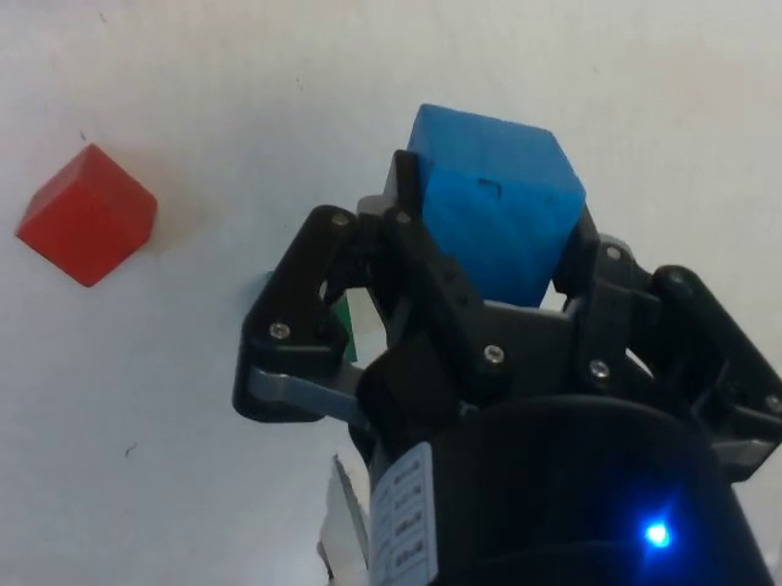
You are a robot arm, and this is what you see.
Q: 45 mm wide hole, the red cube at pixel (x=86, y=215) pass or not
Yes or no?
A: no
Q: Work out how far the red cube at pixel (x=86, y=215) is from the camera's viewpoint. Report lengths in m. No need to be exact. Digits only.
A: 0.40
